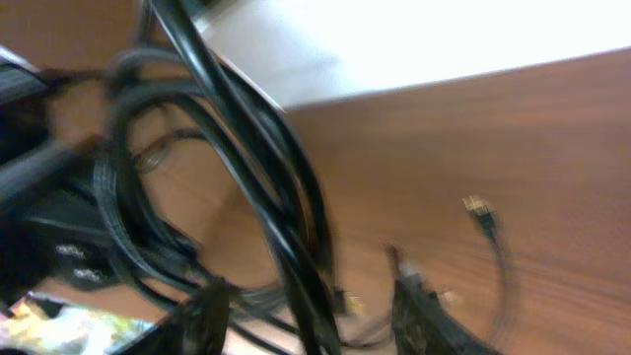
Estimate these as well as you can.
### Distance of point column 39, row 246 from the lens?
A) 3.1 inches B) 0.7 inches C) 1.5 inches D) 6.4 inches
D) 6.4 inches

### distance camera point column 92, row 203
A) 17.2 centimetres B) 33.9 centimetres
A) 17.2 centimetres

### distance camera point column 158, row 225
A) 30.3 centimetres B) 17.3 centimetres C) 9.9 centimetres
B) 17.3 centimetres

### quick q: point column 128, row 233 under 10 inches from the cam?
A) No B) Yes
B) Yes

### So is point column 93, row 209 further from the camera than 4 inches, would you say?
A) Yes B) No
A) Yes

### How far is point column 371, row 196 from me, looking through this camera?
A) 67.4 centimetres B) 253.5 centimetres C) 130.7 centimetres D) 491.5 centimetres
A) 67.4 centimetres

